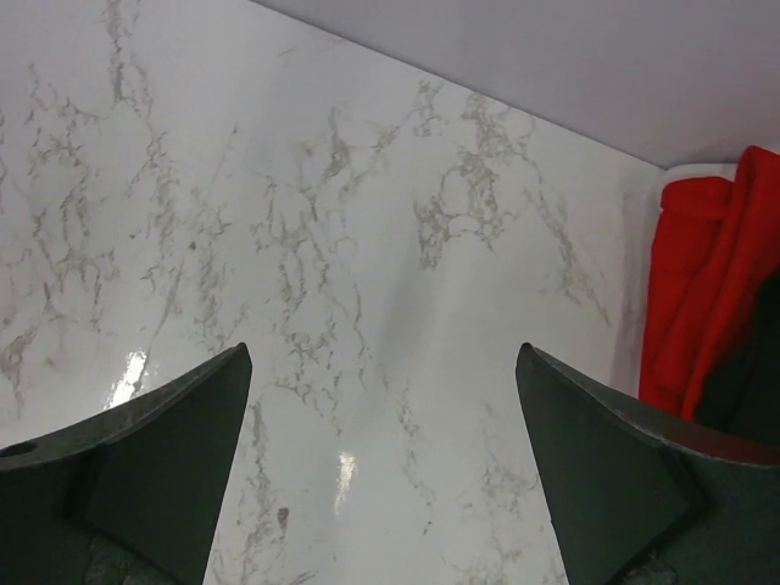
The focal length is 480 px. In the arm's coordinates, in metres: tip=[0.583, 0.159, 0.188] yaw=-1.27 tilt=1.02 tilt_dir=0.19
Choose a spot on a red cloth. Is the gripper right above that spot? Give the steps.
Red cloth: pixel (716, 244)
Going straight down, the gripper lands at: (339, 363)
Error right in the image ~ 0.226 m
Error up in the image ~ 0.071 m
Image right, in the arm's axes = (cos(yaw), sin(yaw)) = (cos(-1.27), sin(-1.27)) = (0.296, -0.955)
Image up, in the arm's axes = (-sin(yaw), cos(yaw)) = (0.955, 0.296)
Move = error right * image right + error up * image up = 0.226 * (0.296, -0.955) + 0.071 * (0.955, 0.296) = (0.135, -0.195) m
Goal = tip + move = (0.583, 0.159) + (0.135, -0.195) = (0.718, -0.036) m
Distance to move = sqrt(0.135**2 + (-0.195)**2) = 0.237 m
Lined up (within 0.02 m)? 0.237 >= 0.02, so no
